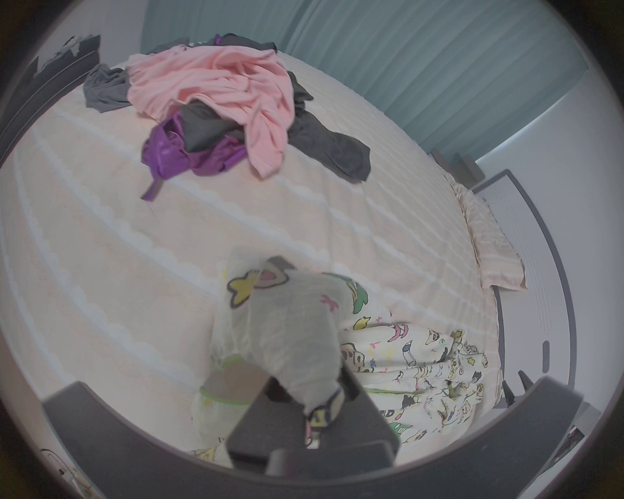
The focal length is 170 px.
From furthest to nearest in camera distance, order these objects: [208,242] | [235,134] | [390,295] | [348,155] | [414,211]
[414,211] → [348,155] → [390,295] → [235,134] → [208,242]

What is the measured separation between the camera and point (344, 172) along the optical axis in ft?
0.851

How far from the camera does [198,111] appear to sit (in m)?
0.130

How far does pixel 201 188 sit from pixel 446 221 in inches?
26.78

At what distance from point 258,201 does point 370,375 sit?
8.64 inches

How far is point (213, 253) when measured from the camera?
0.142m

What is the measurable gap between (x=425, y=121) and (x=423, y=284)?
143.0cm

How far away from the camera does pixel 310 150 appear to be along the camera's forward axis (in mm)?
253

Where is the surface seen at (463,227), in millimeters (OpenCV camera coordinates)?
(708, -104, 611)

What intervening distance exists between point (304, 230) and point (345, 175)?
15.2cm

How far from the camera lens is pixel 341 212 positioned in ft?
0.777

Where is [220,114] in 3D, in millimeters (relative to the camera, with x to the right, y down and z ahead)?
(-102, -153, 144)

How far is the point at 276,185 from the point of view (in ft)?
0.669

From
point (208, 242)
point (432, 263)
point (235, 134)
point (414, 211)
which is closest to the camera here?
point (208, 242)

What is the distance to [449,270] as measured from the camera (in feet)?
1.169

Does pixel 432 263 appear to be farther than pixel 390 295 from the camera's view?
Yes

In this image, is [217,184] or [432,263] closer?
[217,184]

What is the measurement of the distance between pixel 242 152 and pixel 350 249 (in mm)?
186

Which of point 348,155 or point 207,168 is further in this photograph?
point 348,155

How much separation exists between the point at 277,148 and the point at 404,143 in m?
0.763

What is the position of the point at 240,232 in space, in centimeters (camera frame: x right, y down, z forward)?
(-7.1, -1.8, 16.2)

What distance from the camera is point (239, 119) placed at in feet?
0.508

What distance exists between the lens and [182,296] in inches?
4.61
